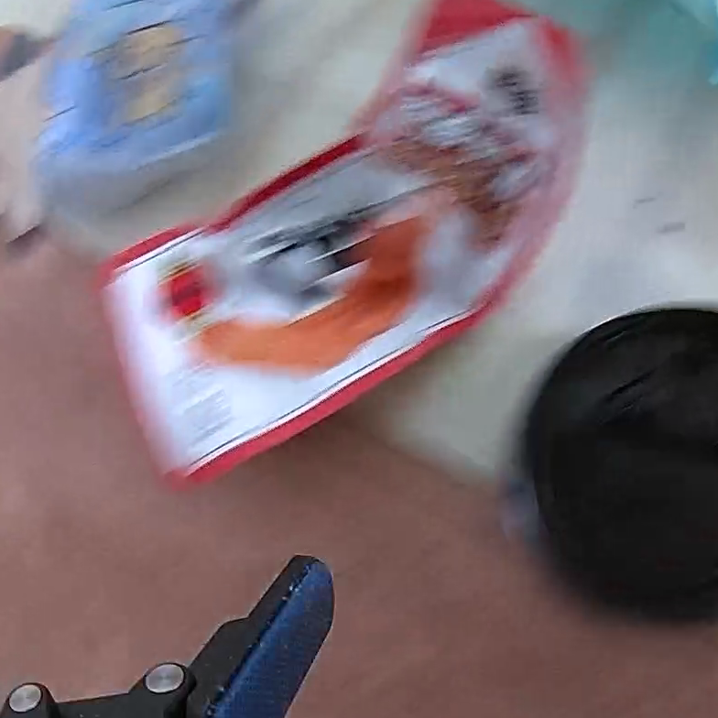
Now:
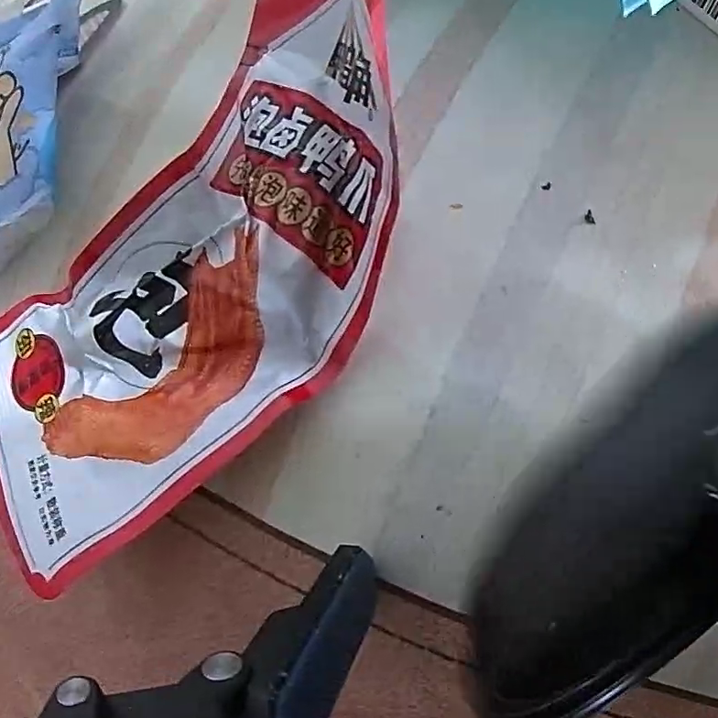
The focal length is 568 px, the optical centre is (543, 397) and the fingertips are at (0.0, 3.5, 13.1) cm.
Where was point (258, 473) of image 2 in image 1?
[387, 401]
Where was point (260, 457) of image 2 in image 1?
[395, 386]
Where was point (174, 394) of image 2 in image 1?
[336, 320]
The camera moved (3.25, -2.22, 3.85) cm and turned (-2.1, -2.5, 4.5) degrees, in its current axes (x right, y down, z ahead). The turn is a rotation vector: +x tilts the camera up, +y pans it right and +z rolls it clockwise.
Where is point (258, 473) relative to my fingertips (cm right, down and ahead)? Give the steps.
Match in image 1: (387, 401)
Lens distortion: too large to triangulate
Depth ~ 12.3 cm
Right of the camera ~ -6.8 cm
Down from the camera ~ 1.8 cm
Offset = (right, down, depth) - fingertips = (-6.8, 1.8, 12.3) - (0.0, 3.5, 13.1) = (-6.8, -1.7, -0.8) cm
Is that point where the fingertips would close? no
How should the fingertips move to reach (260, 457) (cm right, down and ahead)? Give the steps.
Match in image 1: (395, 386)
Lens distortion: too large to triangulate
Depth ~ 12.3 cm
Right of the camera ~ -6.7 cm
Down from the camera ~ 1.4 cm
Offset = (right, down, depth) - fingertips = (-6.7, 1.4, 12.3) - (0.0, 3.5, 13.1) = (-6.7, -2.1, -0.8) cm
Is that point where the fingertips would close? no
